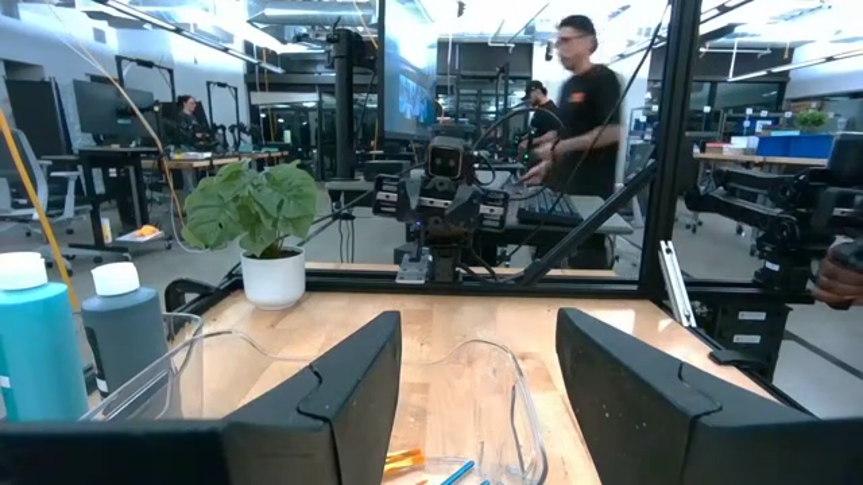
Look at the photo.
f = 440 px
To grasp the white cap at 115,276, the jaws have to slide left.
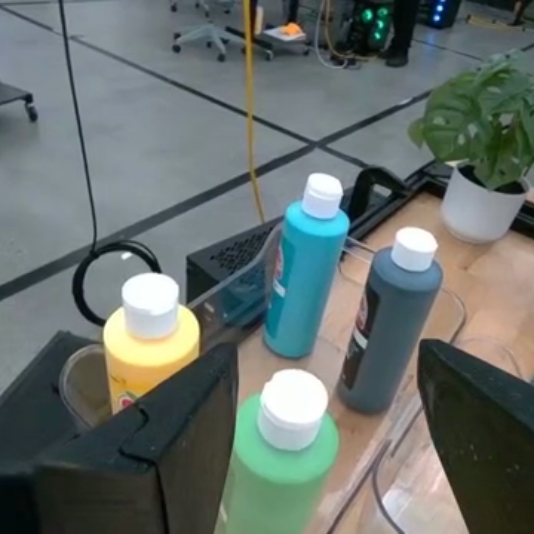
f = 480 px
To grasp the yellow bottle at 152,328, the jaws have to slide left.
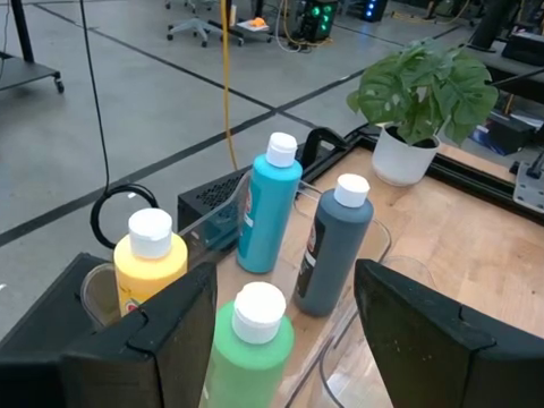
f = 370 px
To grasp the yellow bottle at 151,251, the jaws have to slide left.
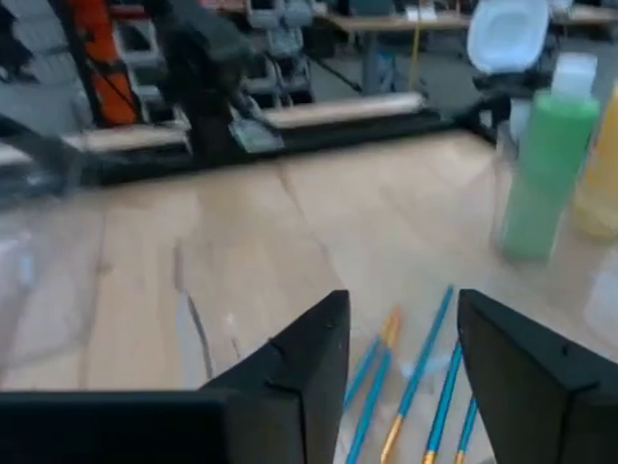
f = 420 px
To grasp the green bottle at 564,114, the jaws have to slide right.
